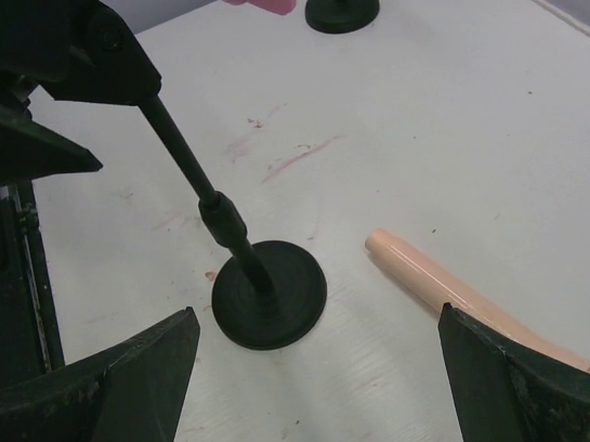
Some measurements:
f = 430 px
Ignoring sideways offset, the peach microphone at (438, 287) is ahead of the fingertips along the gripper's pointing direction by 13 cm.
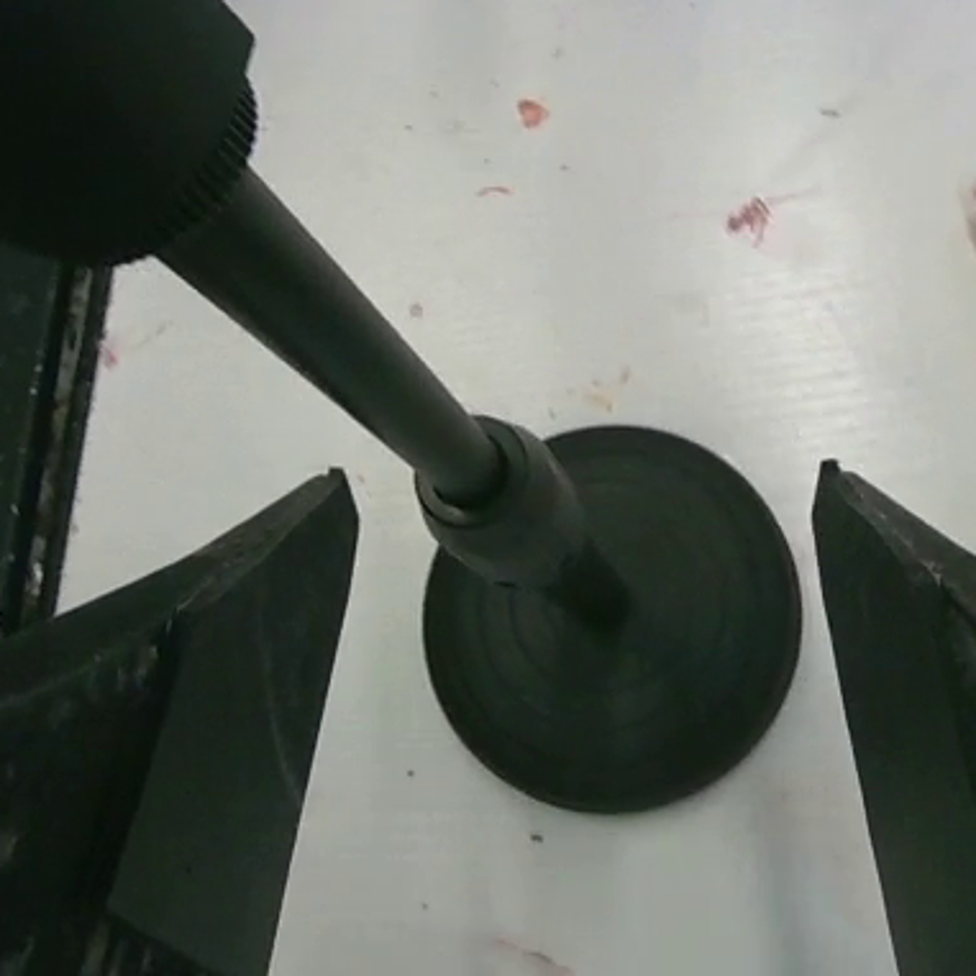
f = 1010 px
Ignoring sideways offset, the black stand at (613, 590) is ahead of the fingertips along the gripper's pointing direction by 5 cm.
